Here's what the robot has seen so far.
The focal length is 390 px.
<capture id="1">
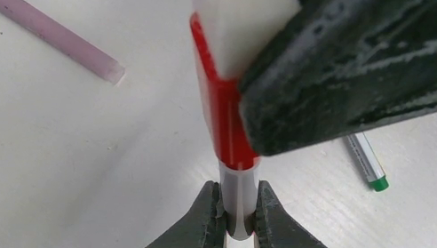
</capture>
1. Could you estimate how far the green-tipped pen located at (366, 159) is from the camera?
Estimated at 218 mm.
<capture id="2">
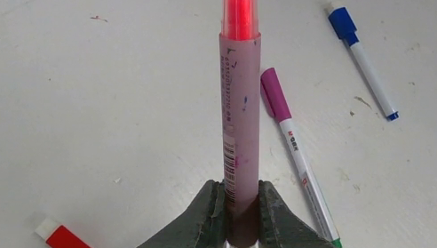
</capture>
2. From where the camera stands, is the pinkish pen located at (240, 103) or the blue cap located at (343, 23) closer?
That would be the pinkish pen.
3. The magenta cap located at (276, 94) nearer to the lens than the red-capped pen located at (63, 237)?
no
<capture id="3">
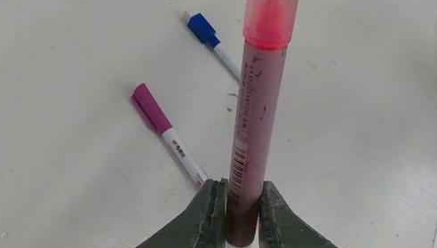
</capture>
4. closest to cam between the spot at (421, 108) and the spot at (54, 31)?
Pretty sure it's the spot at (54, 31).
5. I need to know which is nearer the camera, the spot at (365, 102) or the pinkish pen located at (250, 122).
The pinkish pen located at (250, 122) is nearer the lens.
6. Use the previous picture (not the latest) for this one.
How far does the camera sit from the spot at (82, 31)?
278 mm or so.
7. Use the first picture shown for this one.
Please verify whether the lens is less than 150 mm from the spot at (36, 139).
no
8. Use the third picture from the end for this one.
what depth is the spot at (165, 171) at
It's roughly 212 mm from the lens.
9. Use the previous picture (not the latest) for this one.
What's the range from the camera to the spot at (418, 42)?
That's 339 mm.
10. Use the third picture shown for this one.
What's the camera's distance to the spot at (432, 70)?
451 mm, roughly.
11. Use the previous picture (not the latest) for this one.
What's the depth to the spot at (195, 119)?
It's roughly 273 mm from the lens.
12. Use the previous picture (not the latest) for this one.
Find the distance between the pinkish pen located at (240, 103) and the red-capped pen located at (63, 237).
They're about 171 mm apart.
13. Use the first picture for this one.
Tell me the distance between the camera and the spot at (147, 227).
Approximately 206 mm.
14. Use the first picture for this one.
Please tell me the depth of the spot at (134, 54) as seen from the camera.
Around 218 mm.
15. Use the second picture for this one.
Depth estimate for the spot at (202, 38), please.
295 mm from the camera.
